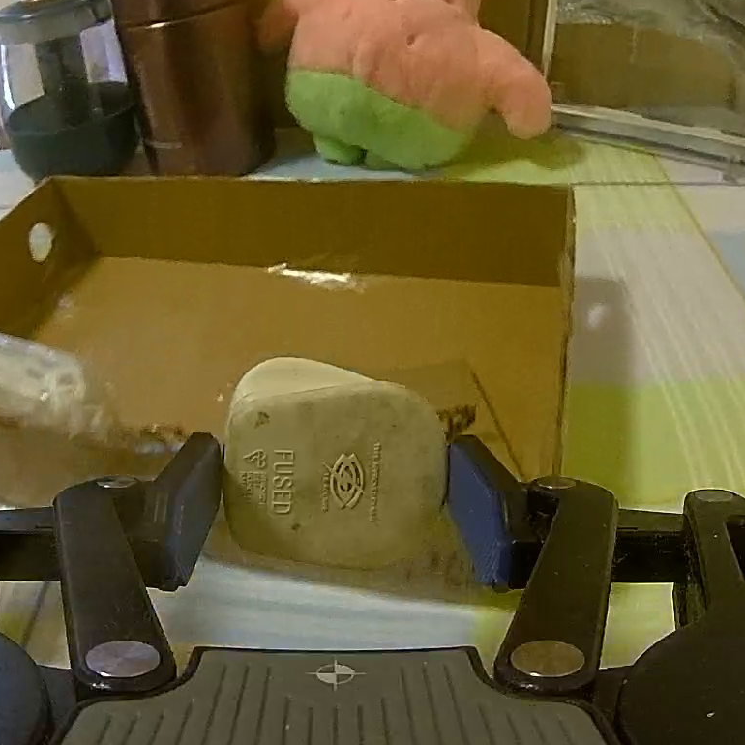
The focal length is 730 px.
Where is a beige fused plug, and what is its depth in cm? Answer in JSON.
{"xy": [338, 461], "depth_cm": 13.2}
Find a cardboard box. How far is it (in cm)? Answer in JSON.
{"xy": [440, 285], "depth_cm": 41.1}
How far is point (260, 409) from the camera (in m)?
0.13
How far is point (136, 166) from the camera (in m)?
0.61
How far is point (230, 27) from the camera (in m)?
0.53
